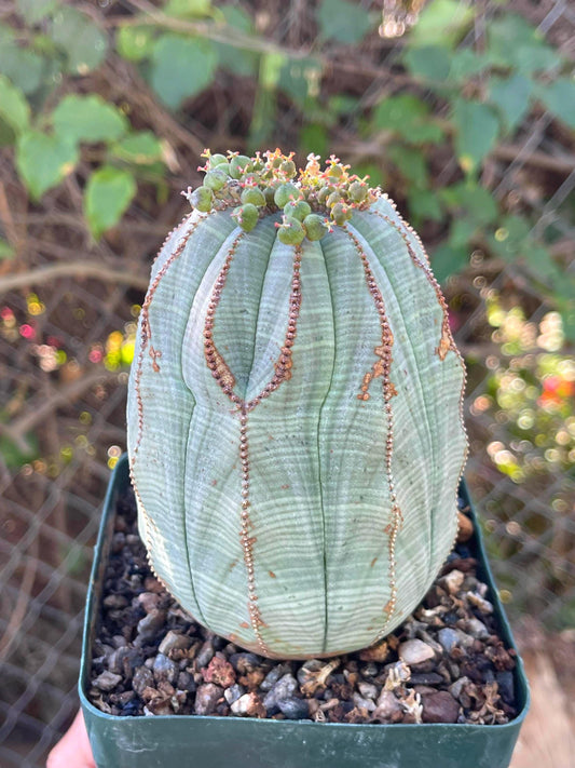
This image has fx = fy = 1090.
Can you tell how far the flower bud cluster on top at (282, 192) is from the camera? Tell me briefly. 9 inches.
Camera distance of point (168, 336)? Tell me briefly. The camera is 9 inches from point (168, 336).
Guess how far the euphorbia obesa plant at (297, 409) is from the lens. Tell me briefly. It's about 9 inches away.
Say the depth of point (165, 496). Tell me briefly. Point (165, 496) sits about 9 inches away.
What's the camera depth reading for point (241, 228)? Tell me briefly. Maybe 9 inches.
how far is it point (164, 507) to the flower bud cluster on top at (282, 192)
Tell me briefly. Looks like 3 inches.
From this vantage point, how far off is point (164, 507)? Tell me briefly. The camera is 9 inches from point (164, 507).
